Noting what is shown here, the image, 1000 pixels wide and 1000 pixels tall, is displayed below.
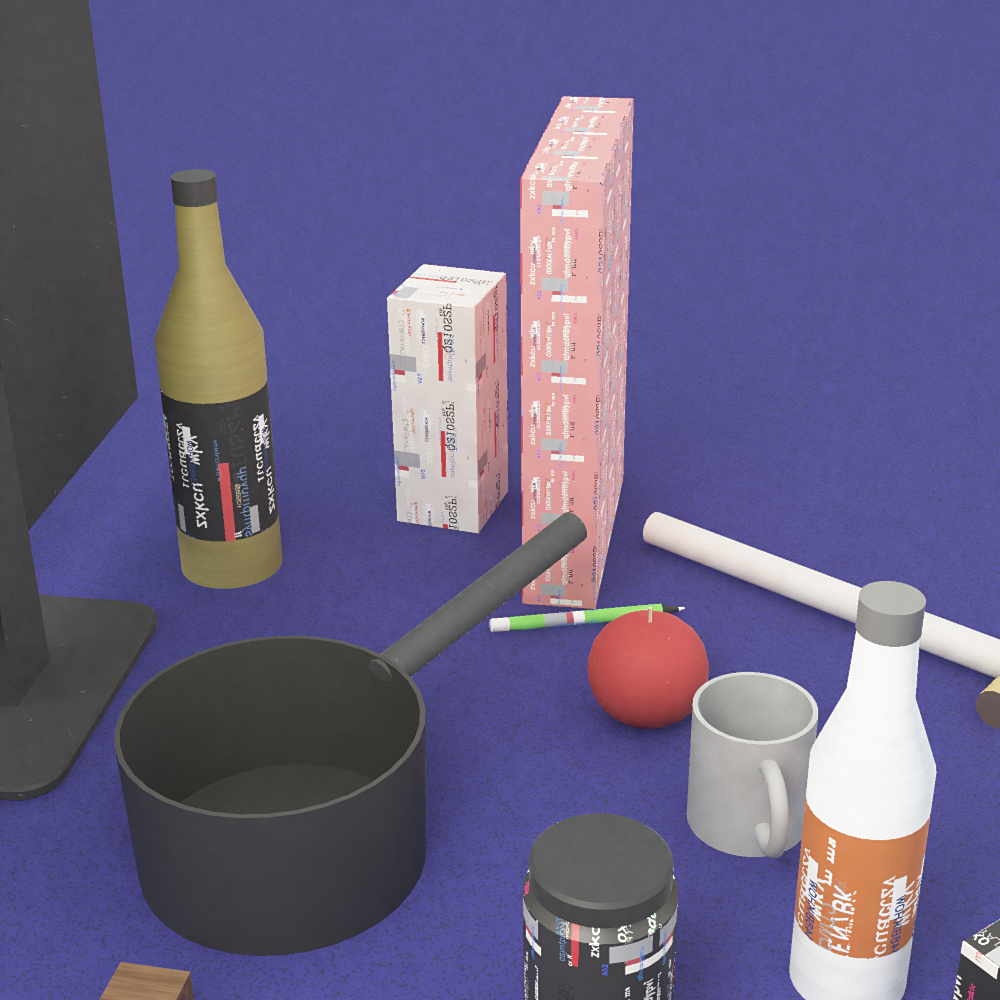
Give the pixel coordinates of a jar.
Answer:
(599, 912)

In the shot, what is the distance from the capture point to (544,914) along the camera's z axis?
76.0cm

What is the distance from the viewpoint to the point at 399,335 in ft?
4.006

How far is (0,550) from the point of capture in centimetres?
102.4

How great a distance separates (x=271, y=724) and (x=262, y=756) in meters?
0.024

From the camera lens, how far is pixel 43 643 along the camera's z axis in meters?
1.099

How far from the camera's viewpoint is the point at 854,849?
78.3 cm

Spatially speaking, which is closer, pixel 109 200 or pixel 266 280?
pixel 109 200

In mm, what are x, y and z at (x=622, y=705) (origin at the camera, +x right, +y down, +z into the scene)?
(76, 128, 1021)

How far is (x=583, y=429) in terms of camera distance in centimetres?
111.3

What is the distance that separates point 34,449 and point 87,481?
238 millimetres

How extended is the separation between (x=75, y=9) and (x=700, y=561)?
1.966ft

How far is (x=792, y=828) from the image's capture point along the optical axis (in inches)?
37.04

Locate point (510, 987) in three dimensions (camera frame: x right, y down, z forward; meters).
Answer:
(0.005, 0.254, 0.853)

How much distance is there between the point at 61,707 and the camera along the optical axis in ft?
3.484

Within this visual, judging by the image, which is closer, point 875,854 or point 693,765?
point 875,854

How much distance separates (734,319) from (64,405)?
748 mm

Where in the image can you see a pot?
(291,757)
